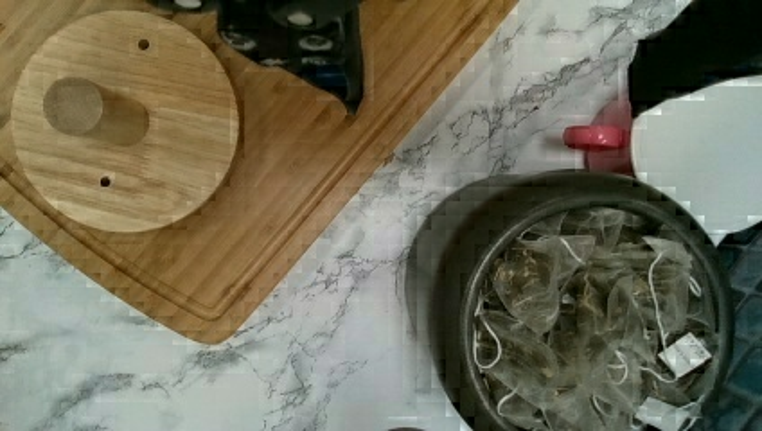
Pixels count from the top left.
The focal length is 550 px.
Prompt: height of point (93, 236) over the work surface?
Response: About 1.6 cm

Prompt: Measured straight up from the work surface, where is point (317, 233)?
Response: About 1.8 cm

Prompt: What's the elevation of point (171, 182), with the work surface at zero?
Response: About 4.1 cm

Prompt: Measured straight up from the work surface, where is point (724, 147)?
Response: About 8.3 cm

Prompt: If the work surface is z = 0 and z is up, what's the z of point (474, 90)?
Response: About 0.0 cm

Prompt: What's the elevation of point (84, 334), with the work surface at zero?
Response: About 0.0 cm

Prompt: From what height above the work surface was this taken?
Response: About 40.5 cm

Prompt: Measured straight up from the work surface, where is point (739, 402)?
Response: About 9.9 cm

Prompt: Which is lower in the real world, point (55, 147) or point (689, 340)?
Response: Point (55, 147)

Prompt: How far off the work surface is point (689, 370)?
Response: About 14.2 cm

